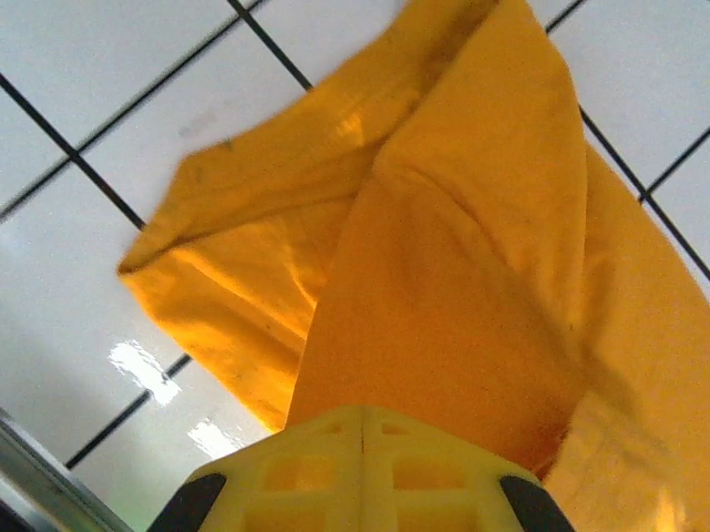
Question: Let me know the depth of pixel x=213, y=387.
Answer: 0.203 m

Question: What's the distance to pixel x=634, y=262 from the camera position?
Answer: 0.201 m

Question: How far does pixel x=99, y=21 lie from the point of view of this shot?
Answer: 0.193 m

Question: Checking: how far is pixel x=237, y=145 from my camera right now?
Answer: 0.201 m

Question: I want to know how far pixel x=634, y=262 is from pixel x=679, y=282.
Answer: 0.029 m

